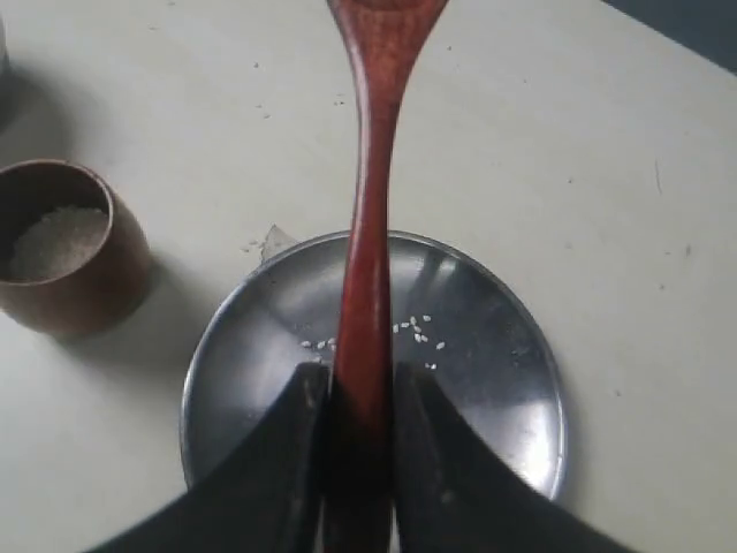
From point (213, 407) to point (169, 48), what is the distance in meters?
0.255

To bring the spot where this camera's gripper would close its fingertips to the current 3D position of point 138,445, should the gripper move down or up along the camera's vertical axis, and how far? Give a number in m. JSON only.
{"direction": "down", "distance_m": 0.065}

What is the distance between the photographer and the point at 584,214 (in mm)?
384

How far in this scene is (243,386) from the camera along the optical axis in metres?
0.302

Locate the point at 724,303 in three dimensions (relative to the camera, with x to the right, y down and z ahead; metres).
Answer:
(0.230, 0.032, 0.368)

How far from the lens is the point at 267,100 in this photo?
0.392 m

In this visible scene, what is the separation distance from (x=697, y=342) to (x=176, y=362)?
12.22 inches

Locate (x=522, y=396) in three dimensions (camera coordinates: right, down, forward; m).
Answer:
(0.085, 0.079, 0.314)

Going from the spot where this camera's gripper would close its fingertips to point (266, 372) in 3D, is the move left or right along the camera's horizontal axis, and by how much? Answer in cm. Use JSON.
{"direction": "left", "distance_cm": 5.4}

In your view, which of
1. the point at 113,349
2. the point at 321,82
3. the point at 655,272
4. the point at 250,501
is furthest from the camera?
the point at 321,82

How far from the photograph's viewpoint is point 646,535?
0.996ft

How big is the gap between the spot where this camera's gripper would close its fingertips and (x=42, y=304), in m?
0.193

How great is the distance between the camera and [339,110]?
0.396m

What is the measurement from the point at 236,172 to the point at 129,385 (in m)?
0.143

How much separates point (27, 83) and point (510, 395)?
362 mm

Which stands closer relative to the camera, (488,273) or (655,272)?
(488,273)

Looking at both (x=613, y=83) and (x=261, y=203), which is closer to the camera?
(x=261, y=203)

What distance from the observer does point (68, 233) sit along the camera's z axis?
0.293 m

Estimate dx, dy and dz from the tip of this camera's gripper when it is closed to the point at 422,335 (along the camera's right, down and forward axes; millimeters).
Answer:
(32, 16, 208)

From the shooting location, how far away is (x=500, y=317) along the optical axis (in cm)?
32.8

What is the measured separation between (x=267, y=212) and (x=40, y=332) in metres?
0.138

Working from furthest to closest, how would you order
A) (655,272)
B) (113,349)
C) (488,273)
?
(655,272) → (488,273) → (113,349)

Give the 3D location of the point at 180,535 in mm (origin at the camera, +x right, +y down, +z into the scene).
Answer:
(-20, 30, 61)

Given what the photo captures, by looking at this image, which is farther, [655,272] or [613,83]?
[613,83]

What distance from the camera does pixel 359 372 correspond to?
103 mm

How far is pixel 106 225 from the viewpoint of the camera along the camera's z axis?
0.976ft

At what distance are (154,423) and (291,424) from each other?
0.234 m
